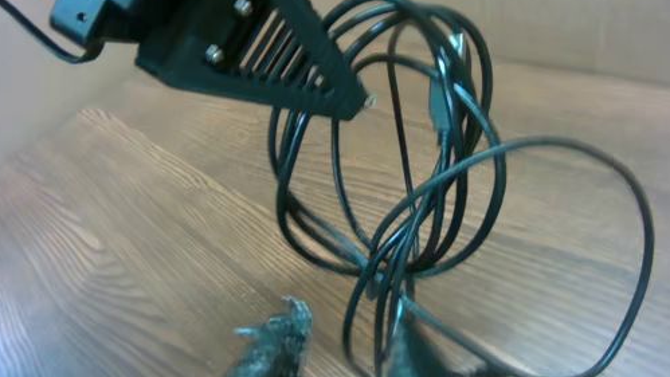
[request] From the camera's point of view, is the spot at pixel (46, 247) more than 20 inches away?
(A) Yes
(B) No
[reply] (A) Yes
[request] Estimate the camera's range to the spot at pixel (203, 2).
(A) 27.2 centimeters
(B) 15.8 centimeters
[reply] (B) 15.8 centimeters
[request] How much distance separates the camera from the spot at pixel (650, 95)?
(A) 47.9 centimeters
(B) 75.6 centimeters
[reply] (A) 47.9 centimeters
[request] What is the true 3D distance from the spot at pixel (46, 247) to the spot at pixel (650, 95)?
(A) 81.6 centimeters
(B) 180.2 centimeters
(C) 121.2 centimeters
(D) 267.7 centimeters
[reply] (A) 81.6 centimeters
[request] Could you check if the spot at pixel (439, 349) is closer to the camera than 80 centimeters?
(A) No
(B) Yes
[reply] (B) Yes
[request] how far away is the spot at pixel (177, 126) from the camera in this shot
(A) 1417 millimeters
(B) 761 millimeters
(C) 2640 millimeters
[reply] (B) 761 millimeters
